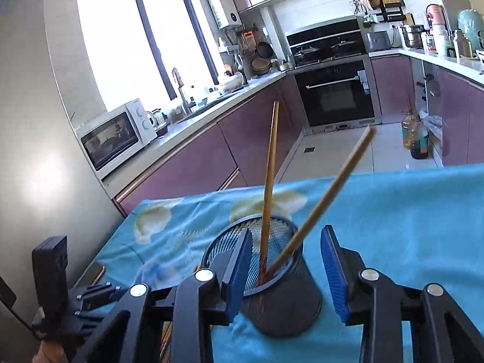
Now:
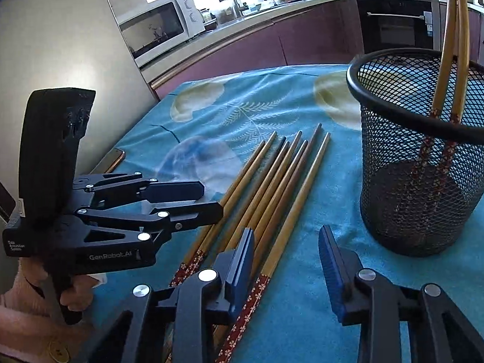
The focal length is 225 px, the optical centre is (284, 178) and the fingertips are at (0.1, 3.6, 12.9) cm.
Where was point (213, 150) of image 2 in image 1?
[166, 272]
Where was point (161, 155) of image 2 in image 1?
[133, 274]
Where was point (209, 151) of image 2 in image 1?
[164, 272]
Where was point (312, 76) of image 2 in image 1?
[230, 204]
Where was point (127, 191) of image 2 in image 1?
[105, 296]
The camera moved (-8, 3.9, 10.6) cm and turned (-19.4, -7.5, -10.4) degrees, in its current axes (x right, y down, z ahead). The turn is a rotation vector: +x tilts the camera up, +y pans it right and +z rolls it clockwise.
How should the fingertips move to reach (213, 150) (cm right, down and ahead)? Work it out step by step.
Same point in image 1: (166, 272)
Lens distortion: too large to triangulate
Depth ≈ 24.8 cm
Right of the camera ≈ -8.2 cm
Down from the camera ≈ -3.3 cm
From the fingertips = (right, down, depth) - fingertips = (-8.2, -3.3, 24.8) - (0.1, 3.6, 12.9) = (-8.3, -6.9, 11.9) cm
Would the fingertips close on that exact spot? no
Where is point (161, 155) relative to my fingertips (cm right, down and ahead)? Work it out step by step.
Same point in image 1: (133, 274)
Lens distortion: too large to triangulate
Depth ≈ 28.0 cm
Right of the camera ≈ -17.2 cm
Down from the camera ≈ -3.2 cm
From the fingertips = (right, down, depth) - fingertips = (-17.2, -3.2, 28.0) - (0.1, 3.6, 12.9) = (-17.3, -6.8, 15.1) cm
Would the fingertips close on that exact spot? no
